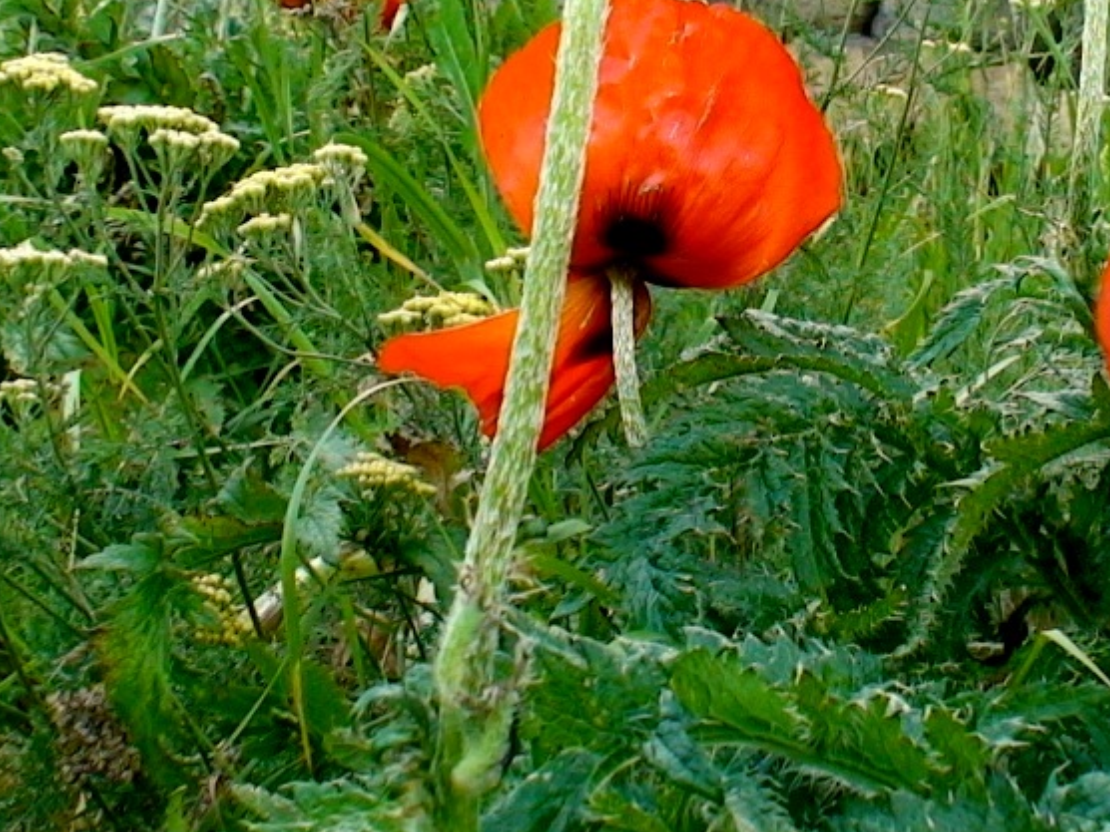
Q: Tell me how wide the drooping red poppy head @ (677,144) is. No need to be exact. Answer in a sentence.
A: For the drooping red poppy head @ (677,144), the width is 83 mm.
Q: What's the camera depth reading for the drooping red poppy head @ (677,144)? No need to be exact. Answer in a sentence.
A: The drooping red poppy head @ (677,144) is at a depth of 737 mm.
